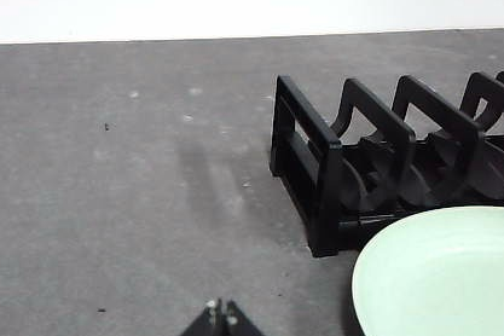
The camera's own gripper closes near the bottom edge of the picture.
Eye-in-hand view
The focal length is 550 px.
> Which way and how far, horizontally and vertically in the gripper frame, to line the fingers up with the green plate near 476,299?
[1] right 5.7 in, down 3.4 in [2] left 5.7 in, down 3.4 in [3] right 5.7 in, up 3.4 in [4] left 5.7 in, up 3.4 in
[1]
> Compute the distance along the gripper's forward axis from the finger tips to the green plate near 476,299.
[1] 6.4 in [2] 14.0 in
[1]
